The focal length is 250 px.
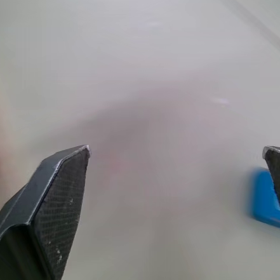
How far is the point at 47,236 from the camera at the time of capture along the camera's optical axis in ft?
0.200

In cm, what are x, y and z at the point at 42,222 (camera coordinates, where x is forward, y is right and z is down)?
(5.9, -2.3, 2.0)

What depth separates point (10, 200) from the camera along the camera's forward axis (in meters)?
0.062

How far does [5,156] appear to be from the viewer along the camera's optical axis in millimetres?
138

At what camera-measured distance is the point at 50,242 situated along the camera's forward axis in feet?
0.205

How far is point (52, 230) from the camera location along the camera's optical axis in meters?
0.064

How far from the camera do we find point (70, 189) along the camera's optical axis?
0.077 m

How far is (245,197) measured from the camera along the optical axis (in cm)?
14.1

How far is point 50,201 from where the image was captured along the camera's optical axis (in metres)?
0.063
